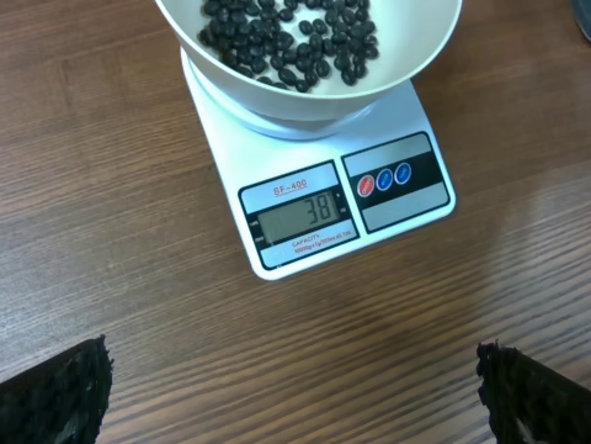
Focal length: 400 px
Measured in 3D, the distance from the spot at (84,139) to the bowl located at (421,64) is 9 inches.
The distance from the camera to the bowl located at (421,64) is 8 inches.
The camera's distance to the spot at (277,170) comes out to 10 inches.
